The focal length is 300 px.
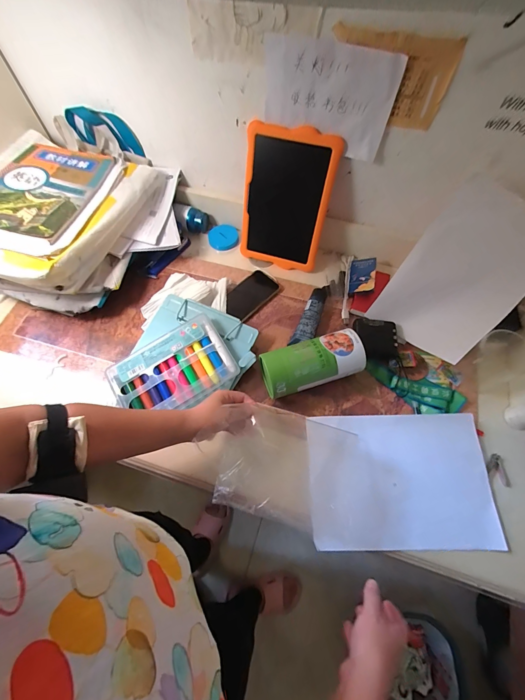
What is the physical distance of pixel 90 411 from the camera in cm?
38.5

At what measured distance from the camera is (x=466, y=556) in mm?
481

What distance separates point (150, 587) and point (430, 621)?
1011 millimetres

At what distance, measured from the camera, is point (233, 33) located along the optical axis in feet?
1.498

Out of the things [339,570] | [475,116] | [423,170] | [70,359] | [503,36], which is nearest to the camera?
[503,36]

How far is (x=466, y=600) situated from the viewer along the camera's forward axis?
1.007 m

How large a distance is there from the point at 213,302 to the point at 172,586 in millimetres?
501

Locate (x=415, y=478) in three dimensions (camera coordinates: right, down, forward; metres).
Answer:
(0.260, 0.218, 0.518)

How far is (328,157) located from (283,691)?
1.366 meters

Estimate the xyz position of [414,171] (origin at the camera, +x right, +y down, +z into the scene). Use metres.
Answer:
(0.277, -0.325, 0.555)

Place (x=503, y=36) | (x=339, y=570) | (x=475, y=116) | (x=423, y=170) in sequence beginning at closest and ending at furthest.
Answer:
1. (x=503, y=36)
2. (x=475, y=116)
3. (x=423, y=170)
4. (x=339, y=570)

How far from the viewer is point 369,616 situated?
14.06 inches

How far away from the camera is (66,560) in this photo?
19.9cm

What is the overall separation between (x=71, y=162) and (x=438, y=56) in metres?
0.676

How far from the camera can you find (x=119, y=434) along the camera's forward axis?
1.308ft

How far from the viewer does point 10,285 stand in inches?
23.18

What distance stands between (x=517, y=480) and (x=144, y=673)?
0.603m

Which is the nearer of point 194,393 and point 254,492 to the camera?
point 254,492

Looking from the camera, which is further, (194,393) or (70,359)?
(70,359)

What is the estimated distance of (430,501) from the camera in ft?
1.644

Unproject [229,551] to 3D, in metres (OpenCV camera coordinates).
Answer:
(-0.120, 0.725, 1.095)

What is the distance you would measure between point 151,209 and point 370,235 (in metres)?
0.488

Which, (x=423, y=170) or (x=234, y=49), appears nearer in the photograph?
(x=234, y=49)
